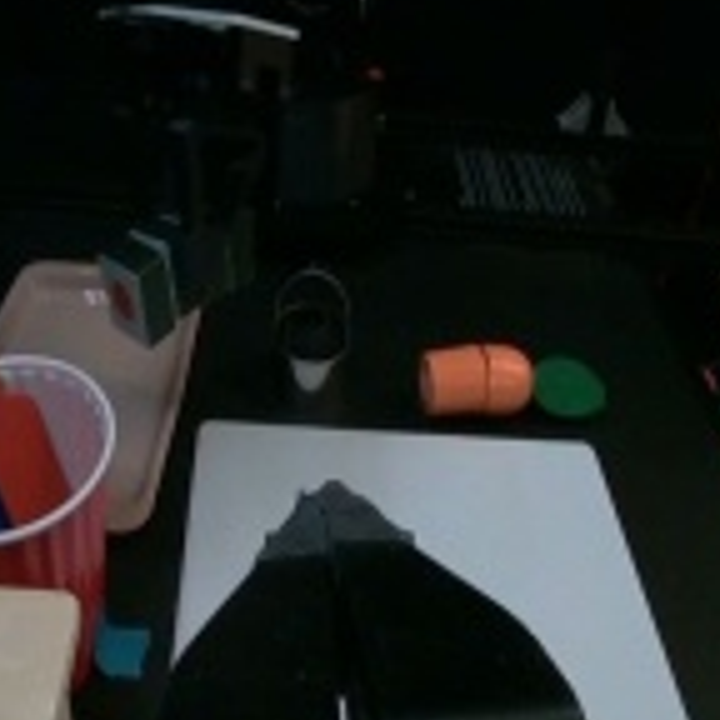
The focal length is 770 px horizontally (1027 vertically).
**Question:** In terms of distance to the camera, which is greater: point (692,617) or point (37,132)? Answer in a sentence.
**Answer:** Point (37,132) is the more distant one.

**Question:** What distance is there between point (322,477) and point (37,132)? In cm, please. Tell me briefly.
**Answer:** Approximately 43.7cm.

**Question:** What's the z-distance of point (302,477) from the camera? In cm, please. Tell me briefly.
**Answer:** 47.9cm or so.

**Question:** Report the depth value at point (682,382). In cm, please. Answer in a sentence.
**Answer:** I'd say 58.5cm.

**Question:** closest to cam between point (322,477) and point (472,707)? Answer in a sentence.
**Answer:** Point (472,707) is nearer.

